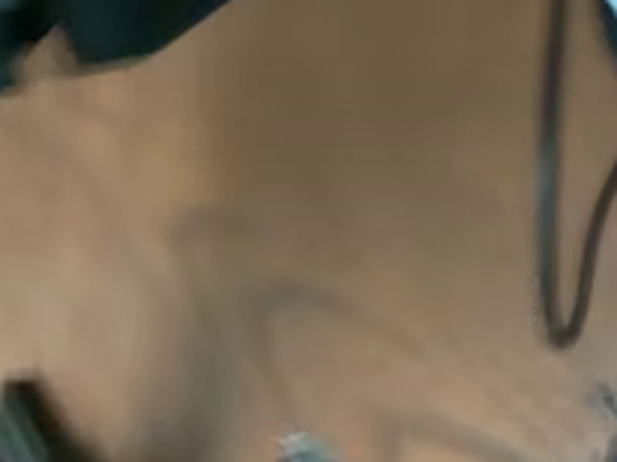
Pixel (353, 329) has a depth from the camera of 42 centimeters.
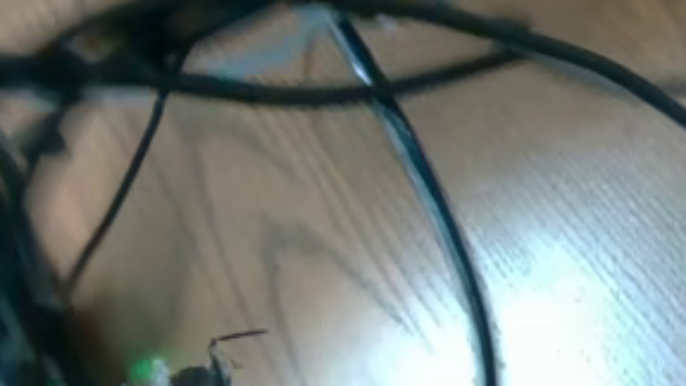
Pixel (560, 146) has a depth from the camera of 33 centimeters.
